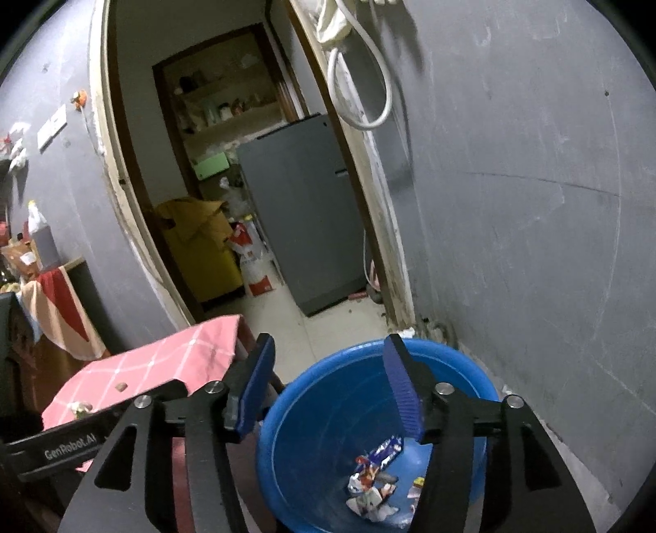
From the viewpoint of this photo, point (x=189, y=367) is 0.260 metres away.
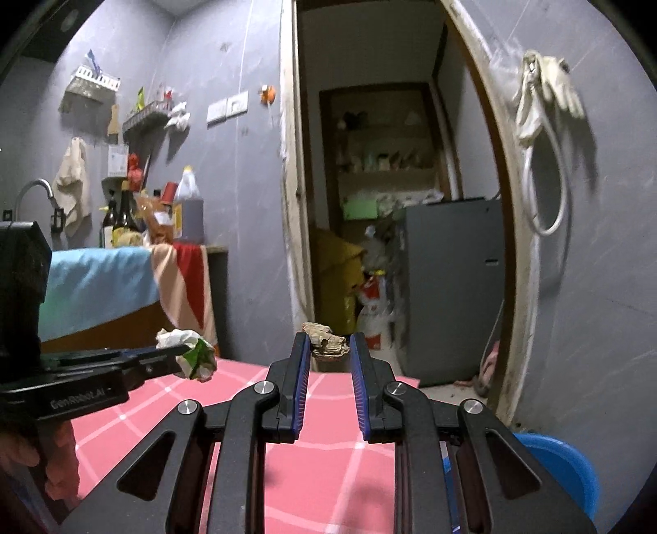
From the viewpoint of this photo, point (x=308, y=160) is 0.795 metres away.
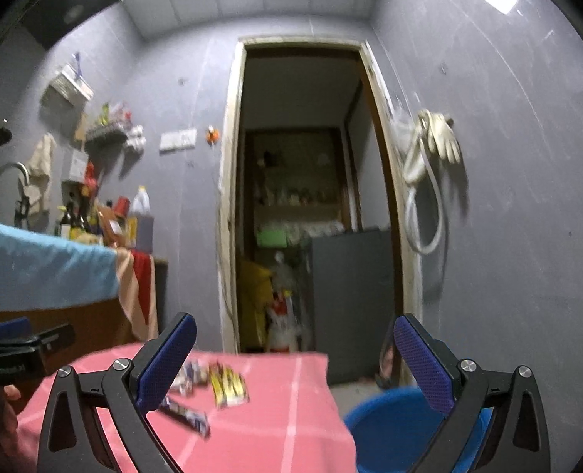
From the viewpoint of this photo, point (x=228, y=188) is 0.870 metres away.
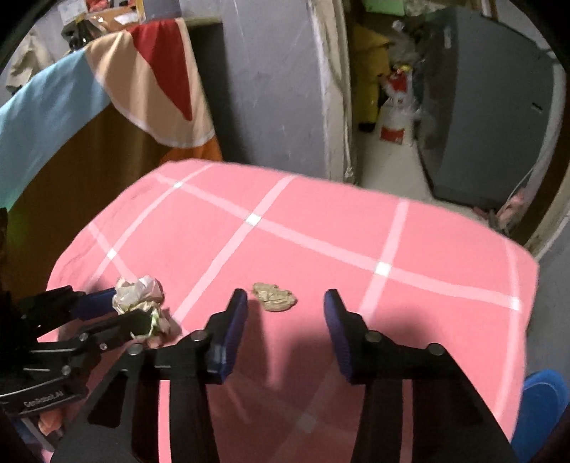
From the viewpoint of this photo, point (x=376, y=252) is 0.140 metres away.
